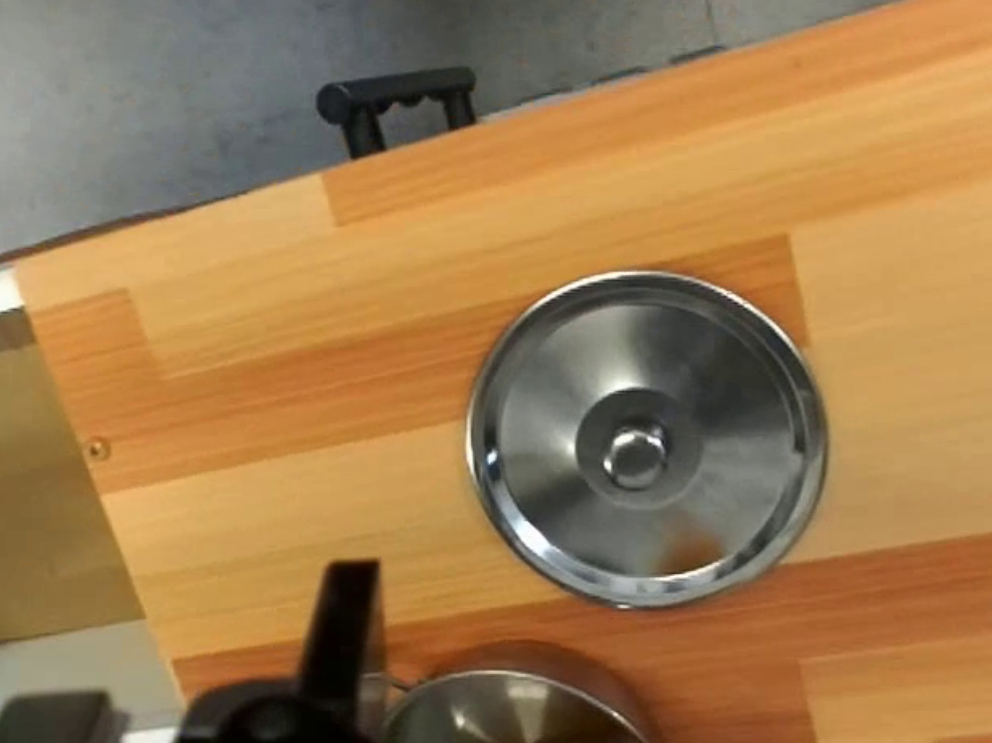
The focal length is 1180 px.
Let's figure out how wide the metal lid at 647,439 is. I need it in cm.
Looks like 9.7 cm.

